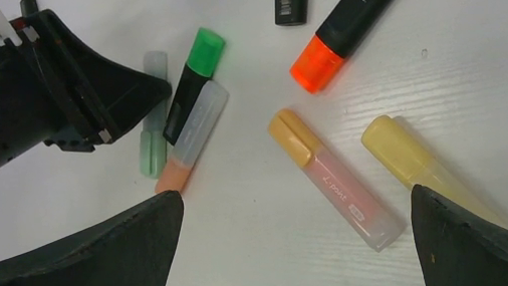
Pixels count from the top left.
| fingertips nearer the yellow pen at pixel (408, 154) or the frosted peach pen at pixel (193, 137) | the yellow pen |
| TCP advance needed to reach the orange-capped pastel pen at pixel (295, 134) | 9.7 cm |
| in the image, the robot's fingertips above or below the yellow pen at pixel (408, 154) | below |
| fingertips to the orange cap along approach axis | 12.3 cm |
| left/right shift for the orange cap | right: 0.9 cm |
